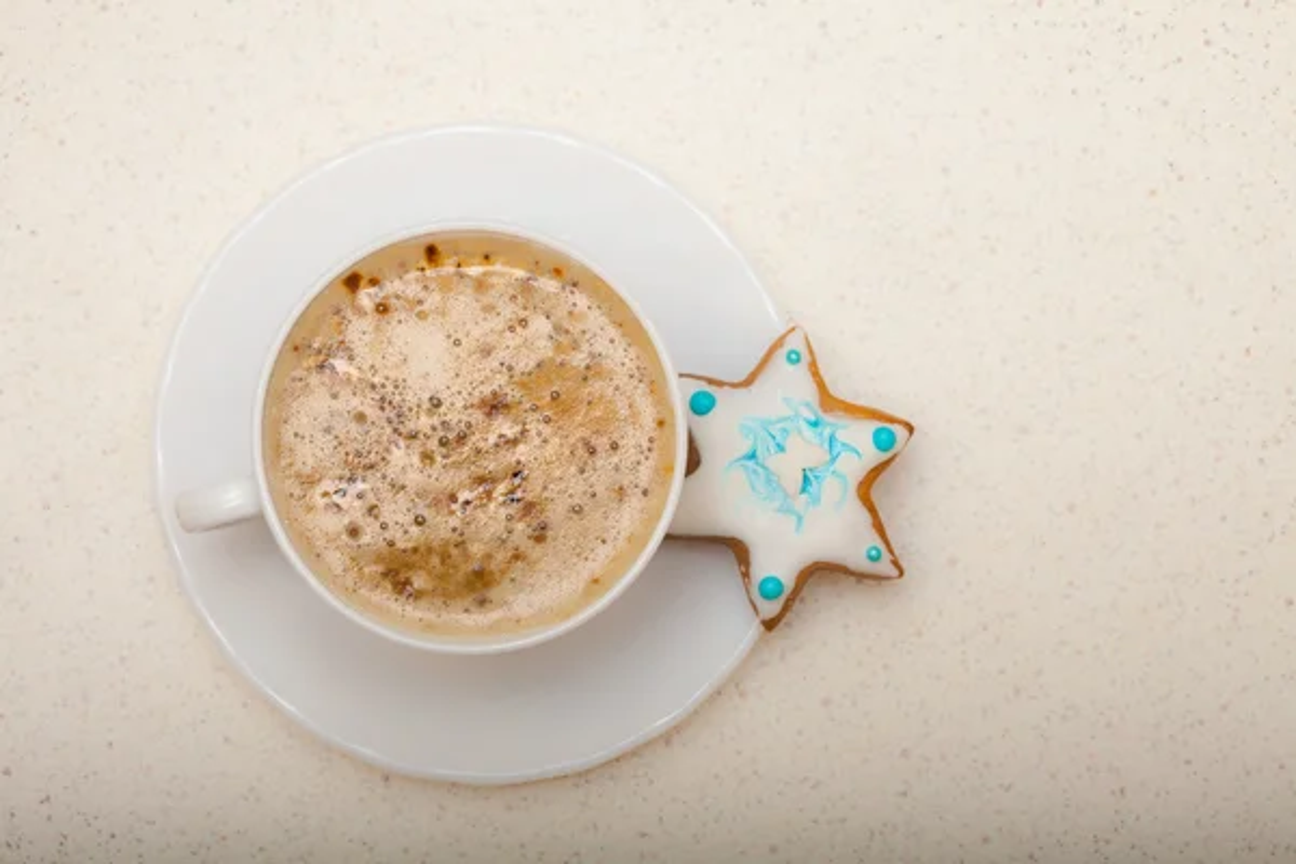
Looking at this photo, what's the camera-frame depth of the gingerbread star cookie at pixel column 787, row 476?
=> Around 500 mm.
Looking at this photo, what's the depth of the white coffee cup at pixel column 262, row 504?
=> Around 457 mm.
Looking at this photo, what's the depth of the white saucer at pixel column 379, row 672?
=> Around 495 mm.
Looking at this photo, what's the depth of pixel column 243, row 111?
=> Around 535 mm.
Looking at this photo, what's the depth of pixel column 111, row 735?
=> Around 526 mm.
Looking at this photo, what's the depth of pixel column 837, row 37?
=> Around 543 mm.
